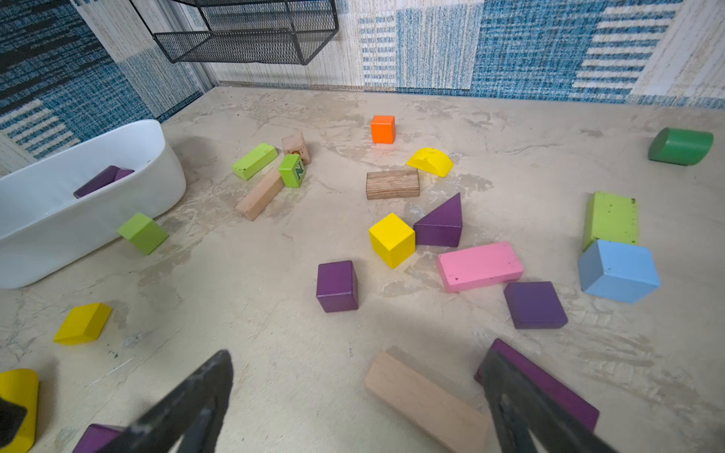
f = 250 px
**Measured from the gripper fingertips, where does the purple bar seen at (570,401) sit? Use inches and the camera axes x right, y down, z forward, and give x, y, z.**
(4.9, 1.9, 2.2)

